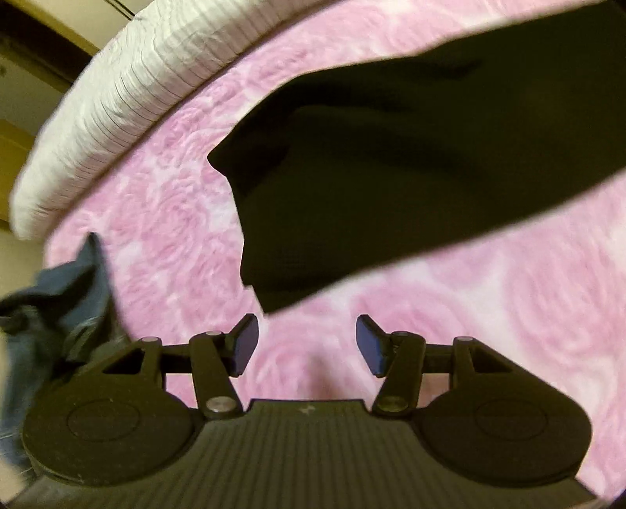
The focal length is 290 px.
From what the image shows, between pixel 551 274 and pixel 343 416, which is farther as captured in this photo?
pixel 551 274

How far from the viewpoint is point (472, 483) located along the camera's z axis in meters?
0.035

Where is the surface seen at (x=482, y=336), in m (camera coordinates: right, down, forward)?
(0.130, 0.057, 0.190)

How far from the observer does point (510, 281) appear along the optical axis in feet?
0.619

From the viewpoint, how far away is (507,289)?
189mm

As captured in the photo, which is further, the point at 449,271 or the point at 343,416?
the point at 449,271

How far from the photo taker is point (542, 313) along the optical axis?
17.4cm

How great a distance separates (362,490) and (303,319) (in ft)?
0.673

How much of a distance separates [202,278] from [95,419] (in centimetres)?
25.2

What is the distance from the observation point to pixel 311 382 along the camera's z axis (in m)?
0.230

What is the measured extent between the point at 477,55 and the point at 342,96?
0.168 meters

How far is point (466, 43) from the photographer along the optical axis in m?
0.228

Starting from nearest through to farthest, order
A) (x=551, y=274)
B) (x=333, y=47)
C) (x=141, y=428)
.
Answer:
(x=141, y=428) < (x=551, y=274) < (x=333, y=47)

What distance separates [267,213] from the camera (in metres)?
0.272

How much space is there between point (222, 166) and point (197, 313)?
15.9cm

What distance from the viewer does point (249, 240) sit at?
0.899 feet

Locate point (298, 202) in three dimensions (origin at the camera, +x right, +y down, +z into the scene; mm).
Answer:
(-12, -53, 262)

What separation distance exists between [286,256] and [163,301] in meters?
0.165

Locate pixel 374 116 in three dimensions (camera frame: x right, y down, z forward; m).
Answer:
(0.058, -0.133, 0.244)

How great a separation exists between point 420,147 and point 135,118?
44.5 centimetres

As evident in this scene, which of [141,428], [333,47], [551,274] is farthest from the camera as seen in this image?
[333,47]

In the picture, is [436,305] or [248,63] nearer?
[436,305]

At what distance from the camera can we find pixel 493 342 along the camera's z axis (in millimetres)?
186
